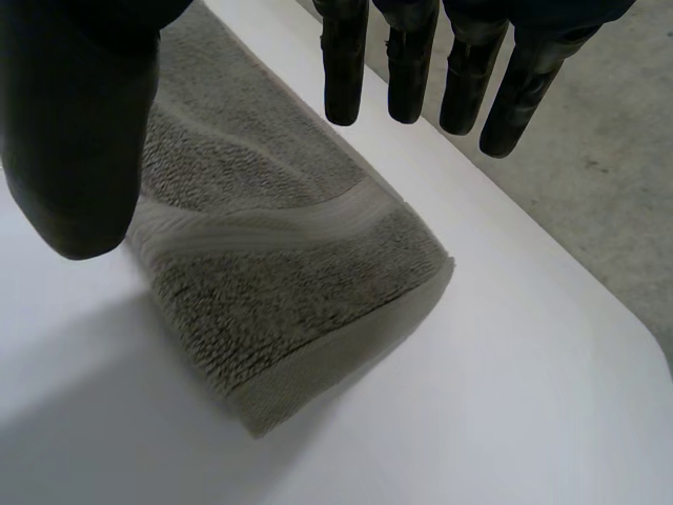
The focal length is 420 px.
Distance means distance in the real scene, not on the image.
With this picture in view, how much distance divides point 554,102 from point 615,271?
25.5 centimetres

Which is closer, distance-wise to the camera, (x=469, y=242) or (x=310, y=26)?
(x=469, y=242)

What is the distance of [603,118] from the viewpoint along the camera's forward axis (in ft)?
1.786

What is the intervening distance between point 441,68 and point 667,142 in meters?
0.313

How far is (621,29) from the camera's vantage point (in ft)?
1.672

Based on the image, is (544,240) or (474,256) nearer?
(474,256)

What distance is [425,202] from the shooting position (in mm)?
476

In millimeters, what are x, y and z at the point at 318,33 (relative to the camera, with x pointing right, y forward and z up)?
(-24, 661, 346)

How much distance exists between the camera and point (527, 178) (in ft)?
2.004

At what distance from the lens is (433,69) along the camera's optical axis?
2.069 ft

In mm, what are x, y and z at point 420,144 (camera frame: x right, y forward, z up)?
(122, 580, 146)

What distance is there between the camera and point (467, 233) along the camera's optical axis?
1.587ft

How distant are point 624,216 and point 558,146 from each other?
12.9 cm

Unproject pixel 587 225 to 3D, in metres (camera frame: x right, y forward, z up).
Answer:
(0.364, 0.588, 0.033)

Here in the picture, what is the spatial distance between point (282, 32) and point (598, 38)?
416mm

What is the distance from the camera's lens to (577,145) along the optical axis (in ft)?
1.860

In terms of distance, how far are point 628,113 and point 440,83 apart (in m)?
0.253

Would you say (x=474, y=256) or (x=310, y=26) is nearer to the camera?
(x=474, y=256)

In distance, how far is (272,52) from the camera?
0.523m

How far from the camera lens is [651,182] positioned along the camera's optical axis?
0.538 meters

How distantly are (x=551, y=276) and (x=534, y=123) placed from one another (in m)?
0.222
